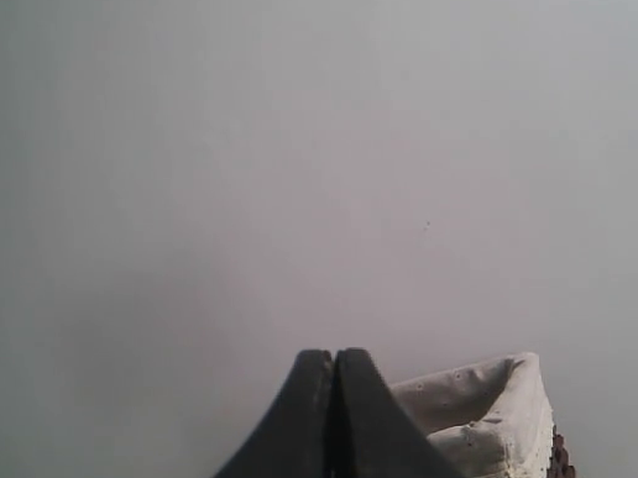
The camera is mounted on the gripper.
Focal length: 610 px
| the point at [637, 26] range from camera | 66.6 cm |
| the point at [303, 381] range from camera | 10.2 cm |
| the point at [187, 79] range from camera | 83.3 cm |
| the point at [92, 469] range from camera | 91.4 cm |
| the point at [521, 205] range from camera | 71.9 cm |
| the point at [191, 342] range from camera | 85.7 cm |
